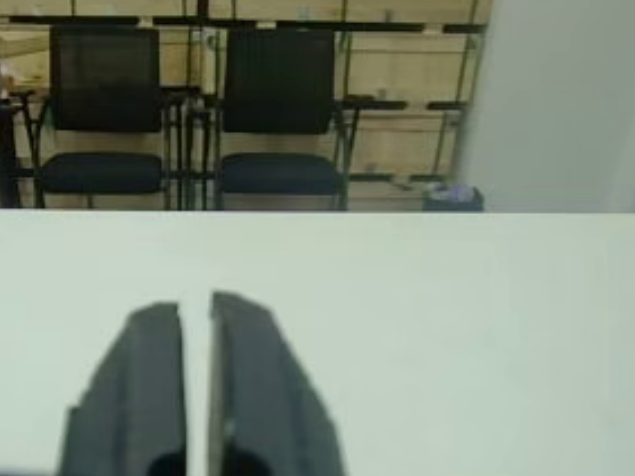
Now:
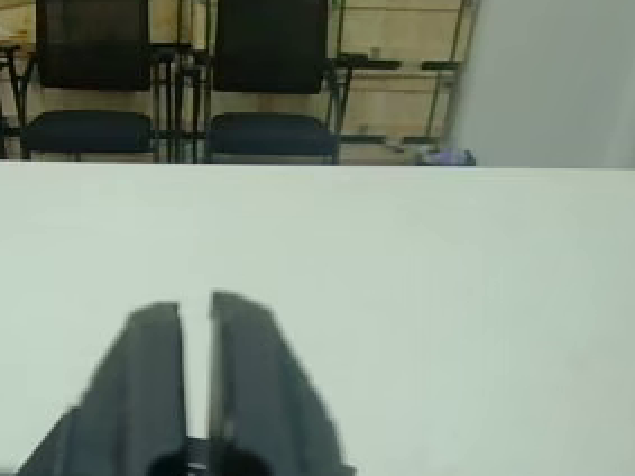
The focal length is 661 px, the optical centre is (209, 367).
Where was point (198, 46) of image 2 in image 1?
[208, 89]
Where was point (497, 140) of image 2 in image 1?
[504, 181]
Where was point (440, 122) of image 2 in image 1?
[447, 160]
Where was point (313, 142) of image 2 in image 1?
[321, 181]
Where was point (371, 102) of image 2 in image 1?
[378, 141]
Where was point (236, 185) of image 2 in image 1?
[254, 233]
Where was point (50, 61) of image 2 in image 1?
[63, 105]
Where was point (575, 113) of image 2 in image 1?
[581, 151]
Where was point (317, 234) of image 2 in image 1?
[337, 284]
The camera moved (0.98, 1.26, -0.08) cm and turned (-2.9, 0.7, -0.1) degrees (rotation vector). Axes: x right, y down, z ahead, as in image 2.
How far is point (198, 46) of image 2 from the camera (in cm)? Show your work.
Match in image 1: (208, 89)
Lens distortion: small
Corrected for the turn = (208, 89) rotated by (2.9, -0.7, 0.1) degrees = (200, 49)
Parallax in y = 49 - 46 = 3 px, too small to triangulate
Estimated depth: about 289.7 cm
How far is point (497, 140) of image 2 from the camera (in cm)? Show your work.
Match in image 1: (504, 181)
Lens distortion: small
Corrected for the turn = (504, 181) rotated by (2.9, -0.7, 0.1) degrees = (499, 146)
Parallax in y = 146 - 140 = 6 px, too small to triangulate
Estimated depth: about 284.1 cm
